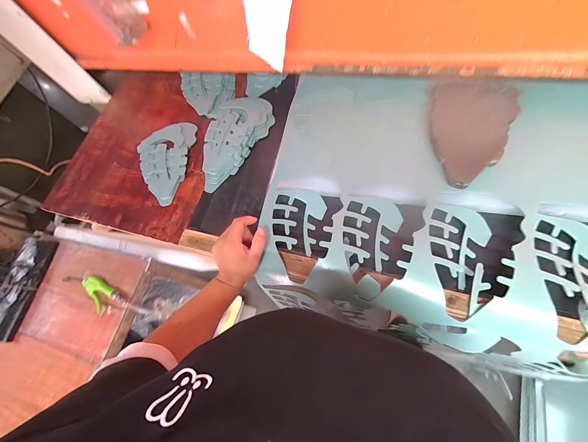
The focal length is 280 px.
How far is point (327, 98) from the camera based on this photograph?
539 mm

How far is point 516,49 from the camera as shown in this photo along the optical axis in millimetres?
397

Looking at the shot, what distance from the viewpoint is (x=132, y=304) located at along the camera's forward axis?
2.534 feet

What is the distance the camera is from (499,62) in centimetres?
41.4

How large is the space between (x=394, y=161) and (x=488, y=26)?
218mm

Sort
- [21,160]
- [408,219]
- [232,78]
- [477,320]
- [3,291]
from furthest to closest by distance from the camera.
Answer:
[21,160], [3,291], [232,78], [408,219], [477,320]

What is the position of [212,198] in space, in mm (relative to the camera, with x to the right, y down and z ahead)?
(-165, -47, 561)

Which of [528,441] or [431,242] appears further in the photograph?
[528,441]

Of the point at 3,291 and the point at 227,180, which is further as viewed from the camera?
the point at 3,291

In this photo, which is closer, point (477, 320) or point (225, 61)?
point (477, 320)

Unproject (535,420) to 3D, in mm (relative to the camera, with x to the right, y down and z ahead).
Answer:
(774, 638, 884)

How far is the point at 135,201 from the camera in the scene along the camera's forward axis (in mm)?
605

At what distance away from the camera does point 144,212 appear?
593mm

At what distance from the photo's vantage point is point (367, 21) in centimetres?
43.0

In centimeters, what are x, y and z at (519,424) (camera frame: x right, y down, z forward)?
(76.8, 69.0, 93.6)

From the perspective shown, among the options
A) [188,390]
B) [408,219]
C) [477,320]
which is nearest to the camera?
[188,390]

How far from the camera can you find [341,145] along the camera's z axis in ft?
1.624

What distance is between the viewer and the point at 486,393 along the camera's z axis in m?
1.038

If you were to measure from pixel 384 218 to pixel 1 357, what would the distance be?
1157 mm

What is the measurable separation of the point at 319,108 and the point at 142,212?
1.406ft

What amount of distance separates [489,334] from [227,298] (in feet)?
1.204

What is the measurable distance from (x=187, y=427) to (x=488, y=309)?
36.8cm

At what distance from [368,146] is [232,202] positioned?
0.897 feet
